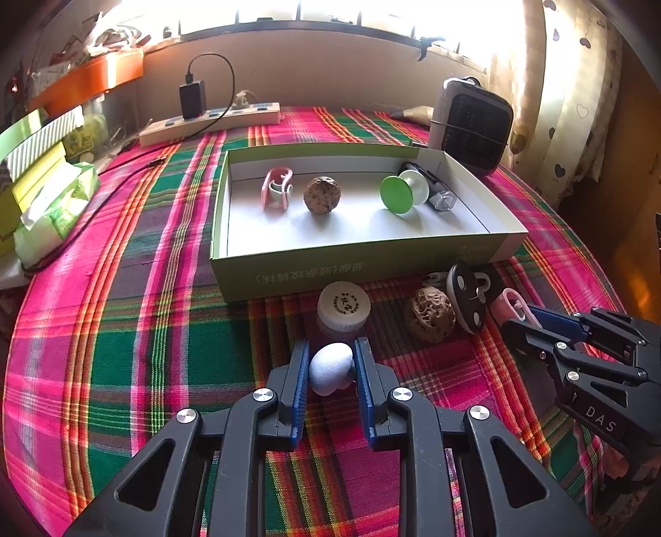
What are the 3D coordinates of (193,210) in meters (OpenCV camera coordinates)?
(-0.119, -0.062, 0.194)

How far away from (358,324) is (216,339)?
3.03 inches

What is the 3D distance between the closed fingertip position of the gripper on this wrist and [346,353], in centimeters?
2.4

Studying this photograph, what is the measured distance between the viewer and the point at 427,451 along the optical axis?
5.1 centimetres

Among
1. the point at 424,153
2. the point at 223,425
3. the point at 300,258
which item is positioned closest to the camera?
the point at 223,425

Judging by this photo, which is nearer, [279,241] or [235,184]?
[279,241]

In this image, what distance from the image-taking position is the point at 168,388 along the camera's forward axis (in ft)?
0.34

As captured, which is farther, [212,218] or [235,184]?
[235,184]

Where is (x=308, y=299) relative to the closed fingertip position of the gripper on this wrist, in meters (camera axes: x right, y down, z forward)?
(-0.012, -0.024, 0.018)

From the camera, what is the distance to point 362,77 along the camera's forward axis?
0.46 meters

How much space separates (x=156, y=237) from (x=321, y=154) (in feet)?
0.56

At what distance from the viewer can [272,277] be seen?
131 millimetres

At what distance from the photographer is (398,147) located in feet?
0.78

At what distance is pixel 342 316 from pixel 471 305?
0.263 feet

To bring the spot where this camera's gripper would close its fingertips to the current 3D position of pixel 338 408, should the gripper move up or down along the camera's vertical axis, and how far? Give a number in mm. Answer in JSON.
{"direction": "down", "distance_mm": 26}

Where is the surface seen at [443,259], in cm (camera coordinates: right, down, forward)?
(7.7, -1.5, 16.0)

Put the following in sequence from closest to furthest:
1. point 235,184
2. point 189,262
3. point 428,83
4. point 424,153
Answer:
point 189,262 → point 235,184 → point 424,153 → point 428,83

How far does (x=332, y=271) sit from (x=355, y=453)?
0.10 m

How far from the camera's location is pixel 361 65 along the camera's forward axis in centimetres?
43.4

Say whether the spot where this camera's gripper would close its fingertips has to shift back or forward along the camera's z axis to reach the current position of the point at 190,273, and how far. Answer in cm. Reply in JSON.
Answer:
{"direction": "forward", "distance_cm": 2.2}

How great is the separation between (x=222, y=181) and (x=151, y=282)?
3.53 inches

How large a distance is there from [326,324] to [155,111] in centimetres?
64.4

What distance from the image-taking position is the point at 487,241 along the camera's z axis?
15.7cm

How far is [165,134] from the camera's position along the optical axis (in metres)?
0.31

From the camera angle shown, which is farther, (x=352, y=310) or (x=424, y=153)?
(x=424, y=153)

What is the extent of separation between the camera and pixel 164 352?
0.12 metres

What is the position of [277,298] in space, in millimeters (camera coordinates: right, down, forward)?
(-31, 10, 147)
